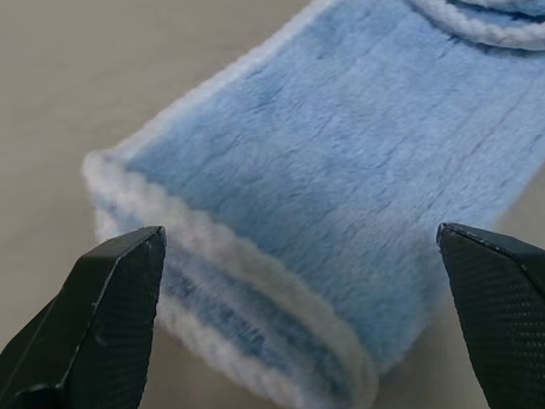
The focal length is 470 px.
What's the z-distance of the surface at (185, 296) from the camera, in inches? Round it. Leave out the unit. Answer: 4
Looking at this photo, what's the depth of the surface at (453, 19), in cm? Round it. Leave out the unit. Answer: 16
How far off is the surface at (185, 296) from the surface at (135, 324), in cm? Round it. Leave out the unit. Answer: 3
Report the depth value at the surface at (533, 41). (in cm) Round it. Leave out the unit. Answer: 15
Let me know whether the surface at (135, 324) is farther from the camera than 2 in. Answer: Yep
